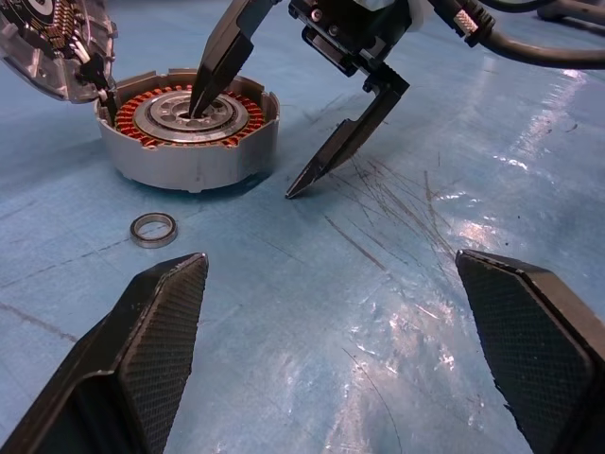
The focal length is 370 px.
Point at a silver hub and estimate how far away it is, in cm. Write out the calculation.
Pixel: (163, 117)
Opposite edges: (134, 117), (248, 117)
Size in pixels = 248 - 134 = 114 px
Real size ≈ 5.9 cm
Distance from the camera = focal length * real size / size in pixels = 370 * 5.9 / 114 = 19.1 cm
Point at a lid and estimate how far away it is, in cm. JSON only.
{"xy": [55, 42], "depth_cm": 17.6}
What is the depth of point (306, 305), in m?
0.151
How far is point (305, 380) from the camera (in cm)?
12.7
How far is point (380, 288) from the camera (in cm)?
16.3
